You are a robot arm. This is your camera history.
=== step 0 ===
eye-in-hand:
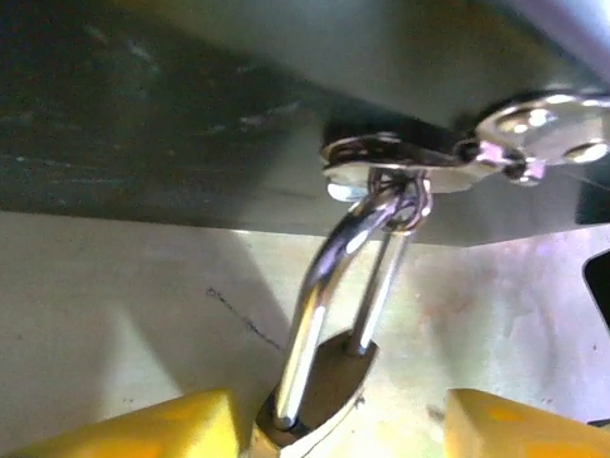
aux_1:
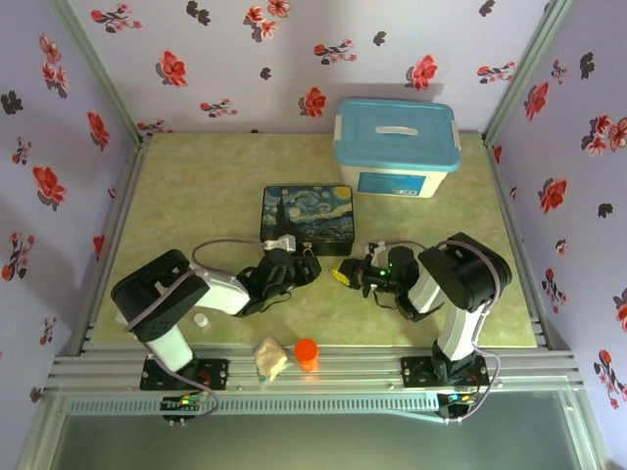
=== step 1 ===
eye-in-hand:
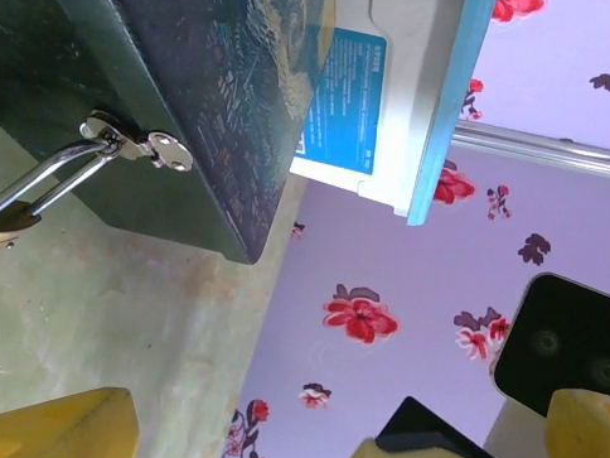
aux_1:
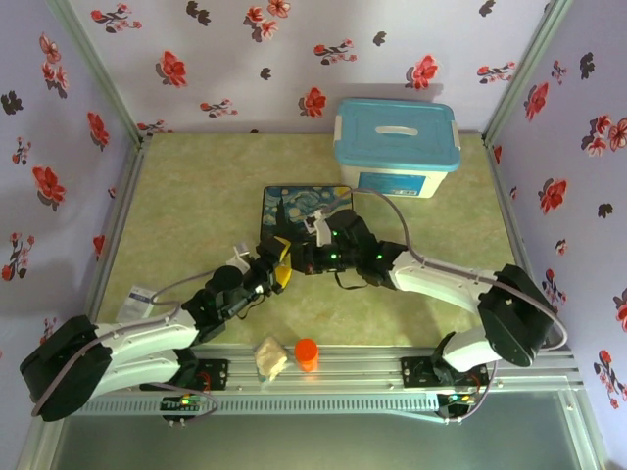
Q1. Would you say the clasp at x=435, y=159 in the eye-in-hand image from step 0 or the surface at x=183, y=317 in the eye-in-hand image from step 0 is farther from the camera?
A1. the surface at x=183, y=317 in the eye-in-hand image from step 0

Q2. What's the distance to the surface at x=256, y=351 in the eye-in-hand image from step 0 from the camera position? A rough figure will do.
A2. about 11 centimetres

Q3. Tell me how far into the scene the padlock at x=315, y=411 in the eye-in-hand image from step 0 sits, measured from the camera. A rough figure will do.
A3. about 9 centimetres

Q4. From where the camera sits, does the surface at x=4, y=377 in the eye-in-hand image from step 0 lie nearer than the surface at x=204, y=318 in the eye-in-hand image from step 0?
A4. yep

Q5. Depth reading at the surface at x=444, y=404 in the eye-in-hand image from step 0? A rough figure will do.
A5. about 16 centimetres

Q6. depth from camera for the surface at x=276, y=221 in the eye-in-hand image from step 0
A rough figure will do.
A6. about 11 centimetres

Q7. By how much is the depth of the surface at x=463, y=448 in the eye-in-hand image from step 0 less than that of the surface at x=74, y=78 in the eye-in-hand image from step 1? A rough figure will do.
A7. 6 centimetres

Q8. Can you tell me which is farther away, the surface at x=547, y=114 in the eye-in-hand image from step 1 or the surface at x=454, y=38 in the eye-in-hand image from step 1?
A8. the surface at x=547, y=114 in the eye-in-hand image from step 1

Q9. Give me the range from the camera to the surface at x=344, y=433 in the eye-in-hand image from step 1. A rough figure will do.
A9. about 72 centimetres

